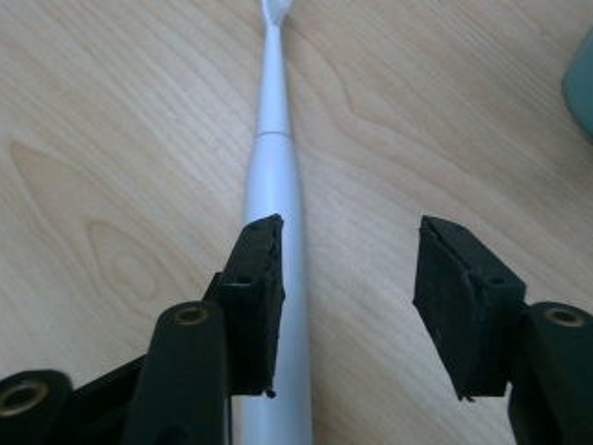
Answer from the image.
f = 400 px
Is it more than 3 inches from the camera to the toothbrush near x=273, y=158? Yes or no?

Yes

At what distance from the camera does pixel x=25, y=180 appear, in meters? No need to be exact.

0.19

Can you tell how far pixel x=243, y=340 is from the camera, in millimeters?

76

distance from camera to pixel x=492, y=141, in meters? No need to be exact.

0.18

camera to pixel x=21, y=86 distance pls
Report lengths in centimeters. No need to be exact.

20

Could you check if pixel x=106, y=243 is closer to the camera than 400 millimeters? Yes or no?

Yes

